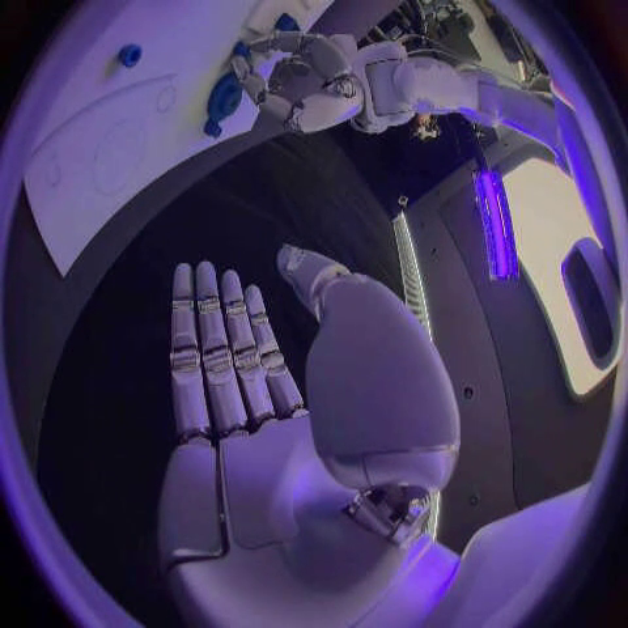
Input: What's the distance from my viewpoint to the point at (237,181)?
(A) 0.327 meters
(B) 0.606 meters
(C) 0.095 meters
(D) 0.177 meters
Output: (A) 0.327 meters
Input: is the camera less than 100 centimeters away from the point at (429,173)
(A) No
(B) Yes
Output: (A) No
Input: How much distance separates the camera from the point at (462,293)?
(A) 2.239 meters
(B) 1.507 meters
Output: (B) 1.507 meters
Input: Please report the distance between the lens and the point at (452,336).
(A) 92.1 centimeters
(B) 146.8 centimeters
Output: (B) 146.8 centimeters
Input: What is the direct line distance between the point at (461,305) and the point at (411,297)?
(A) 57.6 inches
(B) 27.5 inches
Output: (B) 27.5 inches
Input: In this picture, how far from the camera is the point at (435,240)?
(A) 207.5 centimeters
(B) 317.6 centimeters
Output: (A) 207.5 centimeters
